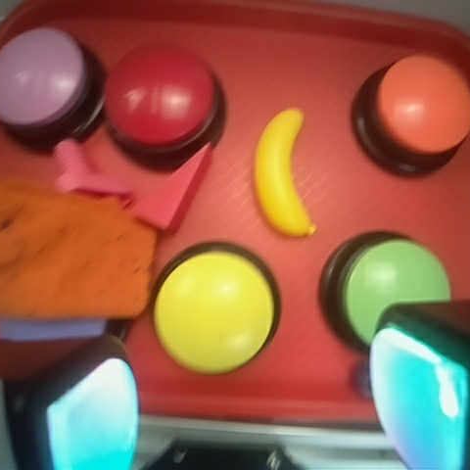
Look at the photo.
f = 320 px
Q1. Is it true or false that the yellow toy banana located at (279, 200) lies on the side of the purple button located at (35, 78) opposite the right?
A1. false

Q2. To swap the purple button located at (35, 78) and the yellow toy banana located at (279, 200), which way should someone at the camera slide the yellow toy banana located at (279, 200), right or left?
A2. left

